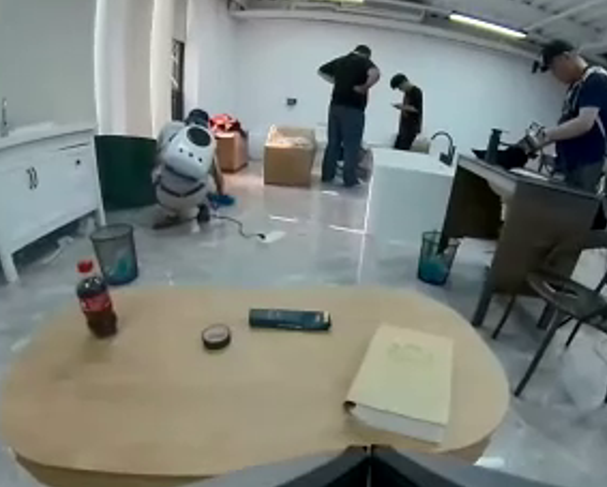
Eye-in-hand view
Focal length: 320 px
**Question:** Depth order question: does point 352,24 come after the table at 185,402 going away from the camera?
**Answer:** yep

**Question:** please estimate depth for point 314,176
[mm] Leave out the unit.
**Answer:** 4528

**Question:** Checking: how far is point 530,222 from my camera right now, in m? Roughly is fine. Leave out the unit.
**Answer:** 1.19

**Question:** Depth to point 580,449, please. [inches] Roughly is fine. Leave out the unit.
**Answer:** 28

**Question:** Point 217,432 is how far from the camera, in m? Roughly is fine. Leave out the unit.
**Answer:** 0.44

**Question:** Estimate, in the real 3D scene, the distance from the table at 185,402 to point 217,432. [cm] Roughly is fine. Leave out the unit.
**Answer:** 9

